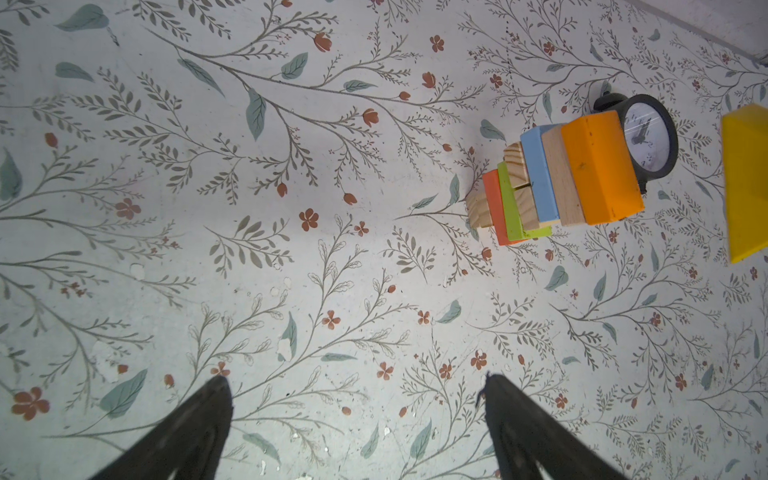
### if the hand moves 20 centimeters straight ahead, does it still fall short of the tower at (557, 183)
no

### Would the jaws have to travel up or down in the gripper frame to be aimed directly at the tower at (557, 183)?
up

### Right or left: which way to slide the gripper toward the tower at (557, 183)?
right

